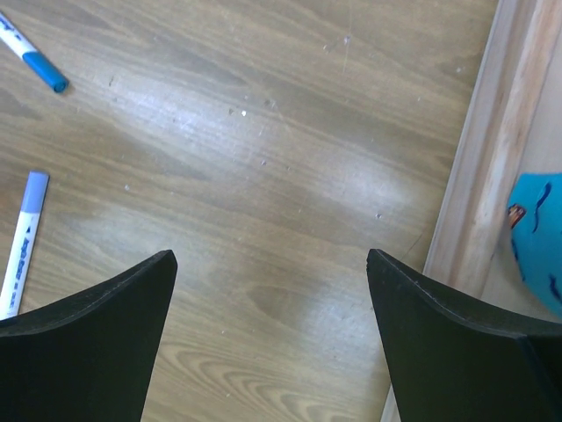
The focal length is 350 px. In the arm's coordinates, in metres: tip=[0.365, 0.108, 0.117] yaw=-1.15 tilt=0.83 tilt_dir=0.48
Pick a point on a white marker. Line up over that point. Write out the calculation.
White marker: at (36, 189)
Going straight down, the gripper lands at: (283, 233)
Error right in the picture ≈ -0.183 m
Error up in the picture ≈ 0.035 m
Picture right, in the arm's axes = (cos(yaw), sin(yaw)) = (cos(-1.15), sin(-1.15)) = (0.408, -0.913)
Picture up, in the arm's axes = (-sin(yaw), cos(yaw)) = (0.913, 0.408)
Move = error right × picture right + error up × picture up = -0.183 × (0.408, -0.913) + 0.035 × (0.913, 0.408) = (-0.043, 0.181) m
Target = tip + move = (0.365, 0.108) + (-0.043, 0.181) = (0.322, 0.289) m
Length of the move = √((-0.043)² + 0.181²) = 0.186 m
Already lined up (within 0.02 m)? 0.186 ≥ 0.02, so no
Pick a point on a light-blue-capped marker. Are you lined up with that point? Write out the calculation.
Light-blue-capped marker: at (39, 66)
Going straight down, the gripper lands at: (283, 233)
Error right in the picture ≈ -0.172 m
Error up in the picture ≈ 0.122 m
Picture right, in the arm's axes = (cos(yaw), sin(yaw)) = (cos(-1.15), sin(-1.15)) = (0.408, -0.913)
Picture up, in the arm's axes = (-sin(yaw), cos(yaw)) = (0.913, 0.408)
Move = error right × picture right + error up × picture up = -0.172 × (0.408, -0.913) + 0.122 × (0.913, 0.408) = (0.041, 0.207) m
Target = tip + move = (0.365, 0.108) + (0.041, 0.207) = (0.406, 0.315) m
Length of the move = √(0.041² + 0.207²) = 0.211 m
Lined up (within 0.02 m)? 0.211 ≥ 0.02, so no
